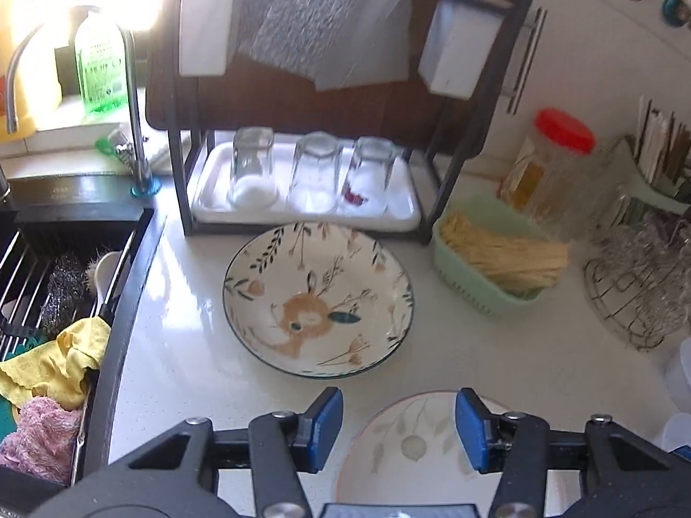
Operator: In this gripper camera view, is the floral plate located at (318, 301) too wide to fit between fingers that open to 9 inches? Answer yes or no.
Robot: No
Operator: For reaching the floral plate located at (318, 301), does the leaf-print plate located at (408, 457) go up or down in the picture?
Robot: Up
